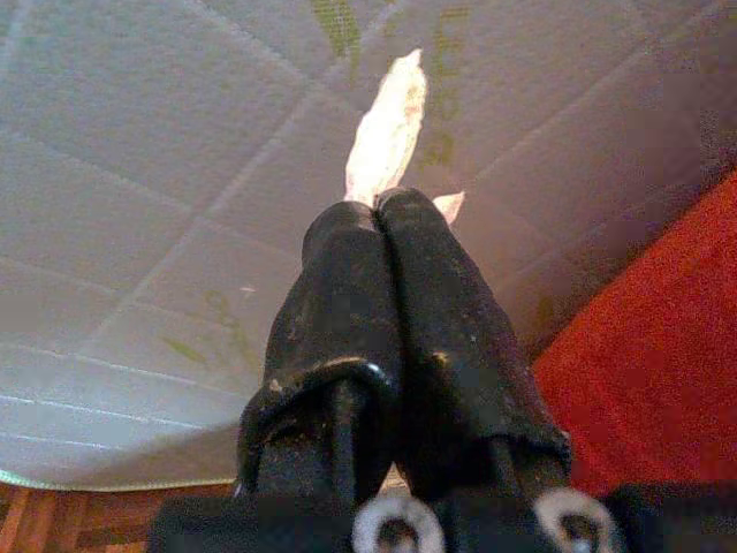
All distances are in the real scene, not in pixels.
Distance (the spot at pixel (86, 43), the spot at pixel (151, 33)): 2.4 centimeters
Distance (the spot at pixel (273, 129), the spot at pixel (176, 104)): 4.1 centimeters
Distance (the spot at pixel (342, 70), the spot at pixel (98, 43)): 9.1 centimeters
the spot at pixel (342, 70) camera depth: 19.0 centimeters
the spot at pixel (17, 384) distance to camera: 36.7 centimeters
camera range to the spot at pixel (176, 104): 19.3 centimeters
